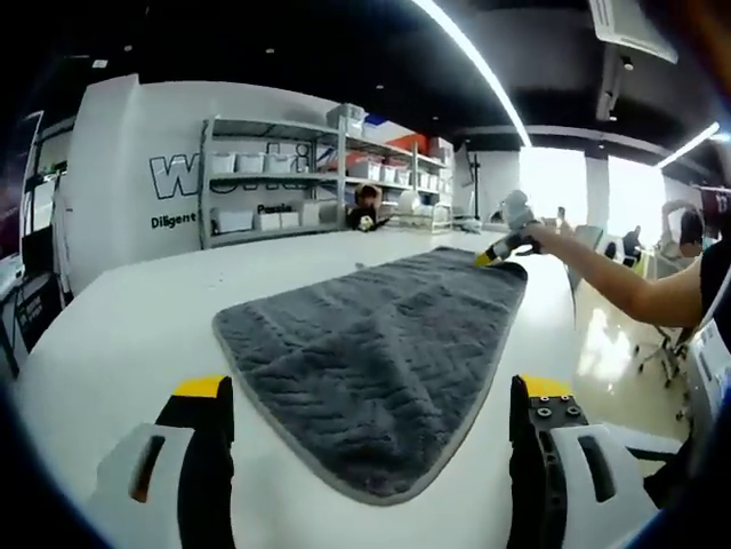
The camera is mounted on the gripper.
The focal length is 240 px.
Looking through the camera, the grey towel seen at (377,343) is about 242mm away.
Pixel (272,437) has a depth from the camera of 126mm.
Comparing pixel (224,256) with pixel (353,149), the nearer to the camera is pixel (224,256).
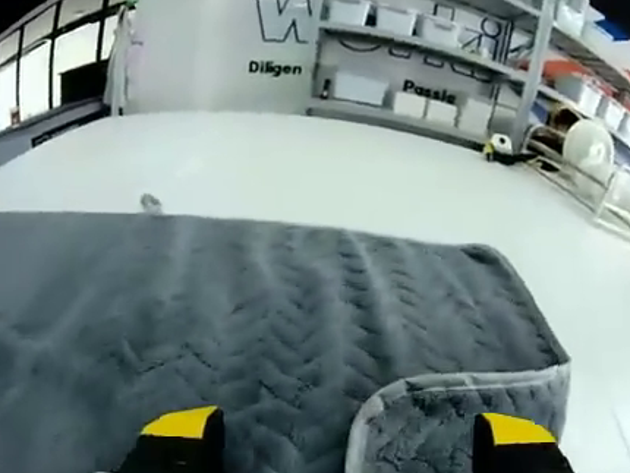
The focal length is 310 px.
Looking through the camera, the towel seen at (192,334) is about 163mm away.
Pixel (273,172) has a depth from the camera of 432mm.
Comparing pixel (512,103) with pixel (306,425), the nearer to the camera is pixel (306,425).
